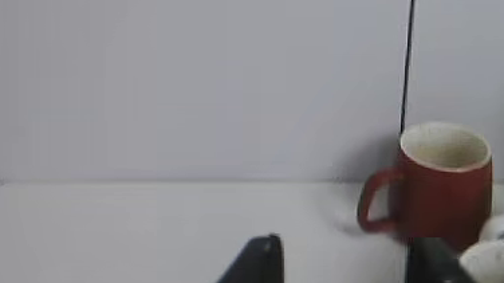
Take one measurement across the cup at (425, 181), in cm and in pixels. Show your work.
True span ≈ 10.0 cm
Endpoints: (374, 173), (491, 193)
Span in pixels = sqrt((491 - 374)^2 + (193 - 173)^2) = 119 px
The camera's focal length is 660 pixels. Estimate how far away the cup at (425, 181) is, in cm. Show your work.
Distance = focal length * true span / span in pixels = 660 * 10.0 / 119 = 55.5 cm
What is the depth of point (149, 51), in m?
0.590
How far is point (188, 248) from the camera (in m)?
0.556
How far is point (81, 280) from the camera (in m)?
0.516
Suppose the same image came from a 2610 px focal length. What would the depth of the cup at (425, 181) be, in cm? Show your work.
Distance = focal length * true span / span in pixels = 2610 * 10.0 / 119 = 219.3 cm
